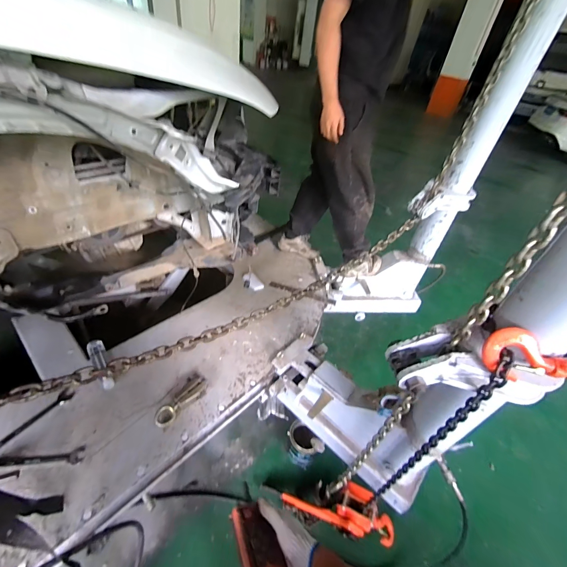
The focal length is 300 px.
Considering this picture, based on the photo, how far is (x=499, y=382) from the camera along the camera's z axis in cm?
57.7

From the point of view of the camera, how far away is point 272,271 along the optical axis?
1702 millimetres

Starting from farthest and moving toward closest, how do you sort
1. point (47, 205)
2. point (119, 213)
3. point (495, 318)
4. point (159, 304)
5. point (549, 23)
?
point (159, 304), point (549, 23), point (119, 213), point (47, 205), point (495, 318)

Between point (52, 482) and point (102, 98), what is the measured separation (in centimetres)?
104.4

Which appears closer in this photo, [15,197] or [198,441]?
[15,197]

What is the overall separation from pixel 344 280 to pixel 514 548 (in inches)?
58.35

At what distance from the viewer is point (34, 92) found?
15.26 inches

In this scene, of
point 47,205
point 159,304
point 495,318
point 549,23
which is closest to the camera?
point 495,318

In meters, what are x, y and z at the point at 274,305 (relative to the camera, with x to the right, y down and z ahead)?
(-0.030, 0.078, 1.058)

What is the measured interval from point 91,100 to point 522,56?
4.651 ft

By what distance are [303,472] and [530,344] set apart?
1.188m

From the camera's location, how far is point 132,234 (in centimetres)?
107.2

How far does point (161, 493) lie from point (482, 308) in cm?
144.6

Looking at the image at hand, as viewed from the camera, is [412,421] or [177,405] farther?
[177,405]

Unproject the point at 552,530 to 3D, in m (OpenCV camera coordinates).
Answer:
(1.208, 1.109, 1.364)

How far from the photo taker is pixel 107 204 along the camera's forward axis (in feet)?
2.714

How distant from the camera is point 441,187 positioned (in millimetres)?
1394

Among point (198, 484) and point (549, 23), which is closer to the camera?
point (549, 23)

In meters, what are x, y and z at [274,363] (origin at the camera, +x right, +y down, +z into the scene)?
(-0.038, 0.324, 1.236)

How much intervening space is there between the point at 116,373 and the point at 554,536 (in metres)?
1.951

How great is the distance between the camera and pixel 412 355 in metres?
0.653

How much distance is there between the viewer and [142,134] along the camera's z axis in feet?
1.812

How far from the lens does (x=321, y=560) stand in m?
0.492
